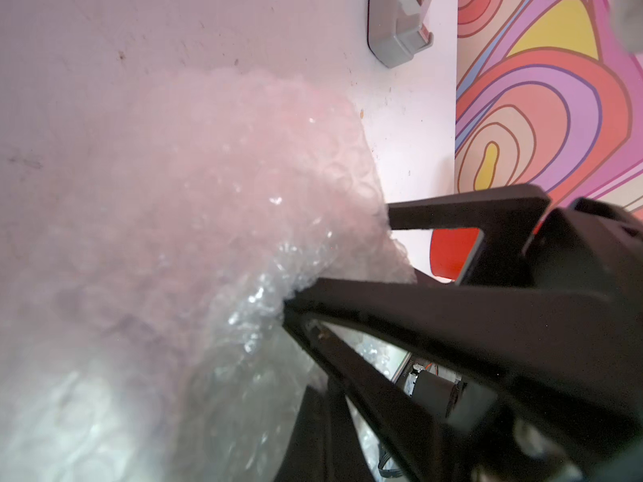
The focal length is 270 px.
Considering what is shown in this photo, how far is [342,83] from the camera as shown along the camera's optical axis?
21.4 cm

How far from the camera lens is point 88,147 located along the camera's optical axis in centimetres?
10.0

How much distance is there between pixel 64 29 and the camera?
0.300 ft

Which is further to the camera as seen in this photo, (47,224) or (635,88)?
(635,88)

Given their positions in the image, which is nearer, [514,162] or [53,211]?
[53,211]

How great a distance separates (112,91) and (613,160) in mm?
604

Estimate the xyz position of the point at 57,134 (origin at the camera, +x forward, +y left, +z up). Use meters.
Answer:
(0.093, 0.093, 0.035)

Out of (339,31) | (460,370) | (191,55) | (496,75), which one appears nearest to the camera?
(460,370)

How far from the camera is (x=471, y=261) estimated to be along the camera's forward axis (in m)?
0.117

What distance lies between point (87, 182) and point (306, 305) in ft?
0.307

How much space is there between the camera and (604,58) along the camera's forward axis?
379 millimetres

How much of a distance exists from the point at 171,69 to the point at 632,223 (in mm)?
179

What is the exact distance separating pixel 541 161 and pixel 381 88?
372mm

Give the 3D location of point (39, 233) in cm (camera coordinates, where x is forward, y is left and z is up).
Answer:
(9.3, 9.8, 0.2)

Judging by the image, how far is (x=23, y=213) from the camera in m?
0.090

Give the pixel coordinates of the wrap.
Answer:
(226,188)

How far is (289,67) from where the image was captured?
0.170 meters

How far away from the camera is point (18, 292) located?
0.300 ft
